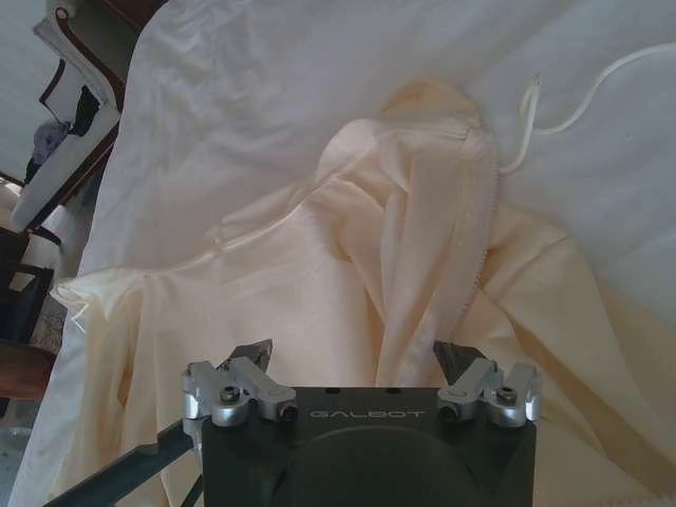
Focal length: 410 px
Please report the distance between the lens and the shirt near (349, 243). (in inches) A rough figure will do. About 12 in
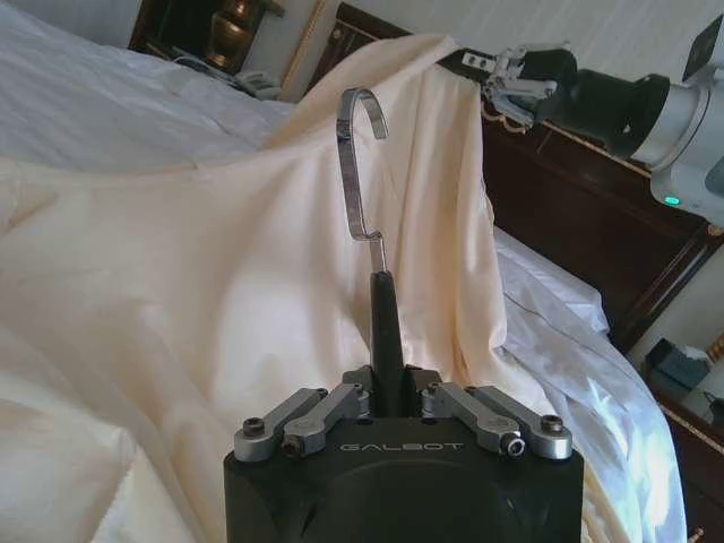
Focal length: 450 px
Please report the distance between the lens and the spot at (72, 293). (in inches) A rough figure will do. About 13 in
